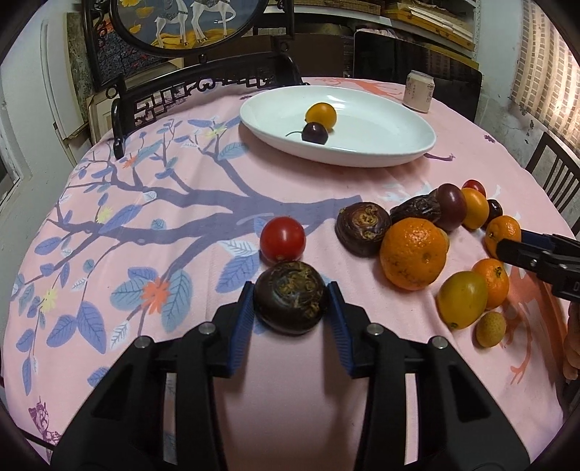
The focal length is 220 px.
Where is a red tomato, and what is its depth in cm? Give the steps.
Position in the image: (282, 239)
Opposite edges: (259, 241), (305, 236)
Size in the image = √((305 − 259)² + (241 − 236)²) = 46 px
Actual size ≈ 2.8 cm
Depth = focal length × actual size / size in the image = 220 × 2.8 / 46 = 13.4 cm
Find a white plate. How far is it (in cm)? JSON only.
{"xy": [375, 131], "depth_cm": 27.2}
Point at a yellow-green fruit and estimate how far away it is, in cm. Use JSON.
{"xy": [462, 298], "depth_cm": 9.7}
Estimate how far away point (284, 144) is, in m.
0.19
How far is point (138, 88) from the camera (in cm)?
26.7
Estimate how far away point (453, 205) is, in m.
0.14
